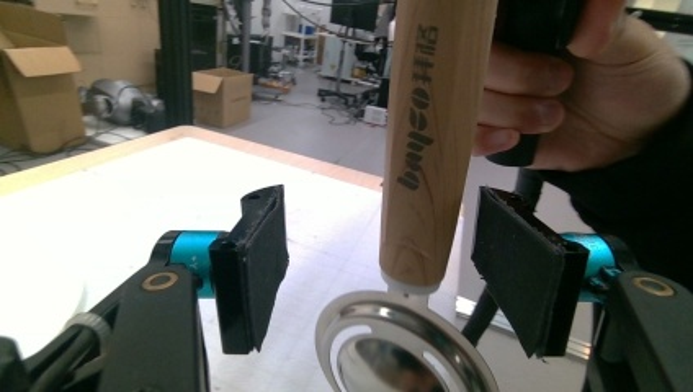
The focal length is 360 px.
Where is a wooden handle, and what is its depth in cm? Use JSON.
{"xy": [443, 35], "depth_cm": 7.7}
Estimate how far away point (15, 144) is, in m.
1.820
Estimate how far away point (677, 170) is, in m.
0.182
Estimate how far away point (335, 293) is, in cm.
34.1
